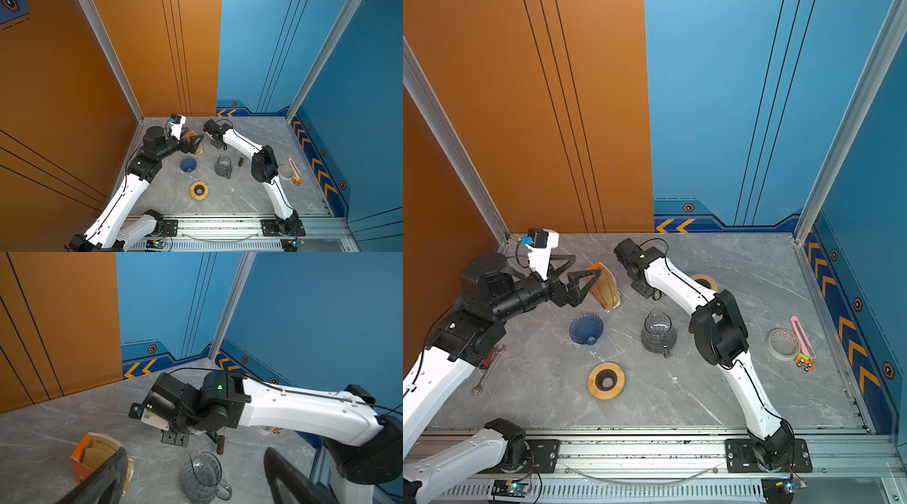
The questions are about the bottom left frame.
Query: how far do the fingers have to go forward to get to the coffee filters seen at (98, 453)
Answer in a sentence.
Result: The forward distance from the fingertips along the tool axis to the coffee filters seen at (98, 453) is 14.0 cm.
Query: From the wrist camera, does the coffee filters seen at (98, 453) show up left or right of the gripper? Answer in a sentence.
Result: For alignment with the coffee filters seen at (98, 453), the direction of travel is left.
